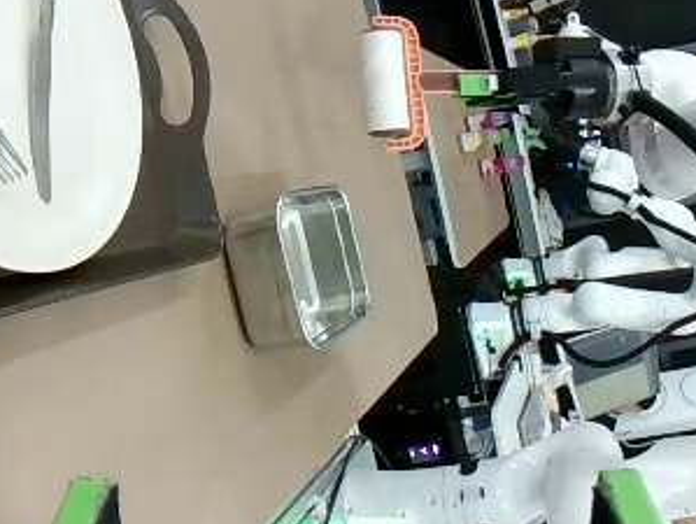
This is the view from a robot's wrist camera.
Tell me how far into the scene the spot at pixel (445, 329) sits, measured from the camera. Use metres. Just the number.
2.128

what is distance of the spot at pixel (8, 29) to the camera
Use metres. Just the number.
0.433

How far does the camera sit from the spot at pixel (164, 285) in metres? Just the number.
0.567

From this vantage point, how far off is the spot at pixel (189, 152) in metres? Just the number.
0.596

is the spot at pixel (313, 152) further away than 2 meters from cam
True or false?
false

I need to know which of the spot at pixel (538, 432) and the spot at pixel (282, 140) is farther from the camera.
spot at pixel (538, 432)

